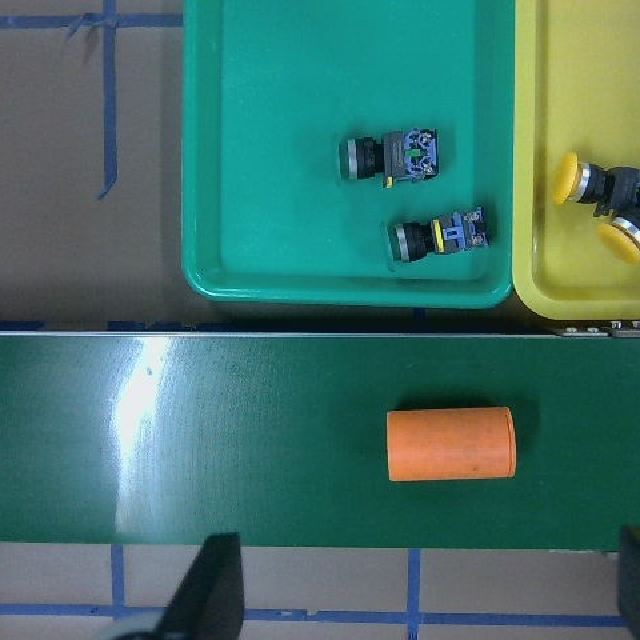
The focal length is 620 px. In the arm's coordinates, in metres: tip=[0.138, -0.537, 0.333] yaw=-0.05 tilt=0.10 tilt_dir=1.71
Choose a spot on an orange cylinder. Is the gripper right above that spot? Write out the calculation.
Orange cylinder: at (435, 443)
Going straight down, the gripper lands at: (406, 397)
Offset right in the image ≈ 0.017 m
Offset up in the image ≈ -0.026 m
Image right, in the arm's axes = (cos(yaw), sin(yaw)) = (cos(-0.05), sin(-0.05)) = (0.999, -0.050)
Image up, in the arm's axes = (-sin(yaw), cos(yaw)) = (0.050, 0.999)
Move = offset right · image right + offset up · image up = 0.017 · (0.999, -0.050) + (-0.026) · (0.050, 0.999) = (0.016, -0.027) m
Goal = tip + move = (0.138, -0.537) + (0.016, -0.027) = (0.154, -0.564) m
Distance to move = √(0.016² + (-0.027)²) = 0.031 m
Lined up (within 0.02 m)? 0.031 ≥ 0.02, so no
